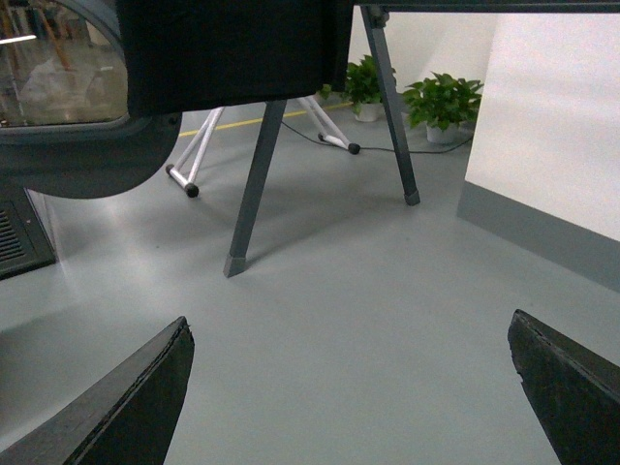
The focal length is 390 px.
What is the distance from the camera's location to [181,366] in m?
0.092

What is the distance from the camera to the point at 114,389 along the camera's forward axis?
7.3 centimetres

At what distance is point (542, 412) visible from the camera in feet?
0.285

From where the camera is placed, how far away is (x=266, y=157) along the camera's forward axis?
35.46 inches

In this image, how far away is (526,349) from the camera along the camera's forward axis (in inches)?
3.62

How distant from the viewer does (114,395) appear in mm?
71

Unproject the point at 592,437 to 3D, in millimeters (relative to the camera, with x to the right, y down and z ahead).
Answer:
(55, 39, 74)

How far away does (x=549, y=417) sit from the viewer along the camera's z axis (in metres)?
0.085

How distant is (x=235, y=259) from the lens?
101.5 cm

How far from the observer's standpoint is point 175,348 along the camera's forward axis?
88 millimetres
